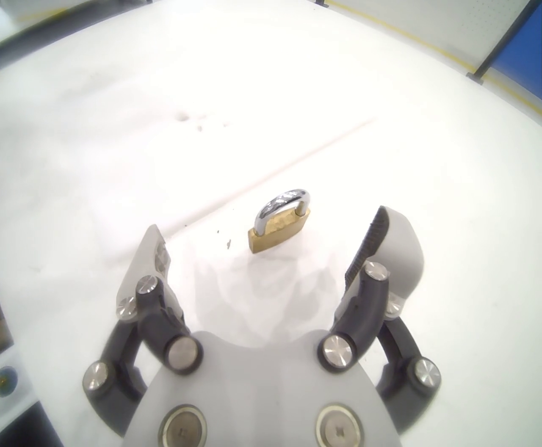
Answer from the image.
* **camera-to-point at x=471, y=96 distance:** 10.4 inches
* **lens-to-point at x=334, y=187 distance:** 7.4 inches
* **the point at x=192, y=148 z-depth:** 7.7 inches
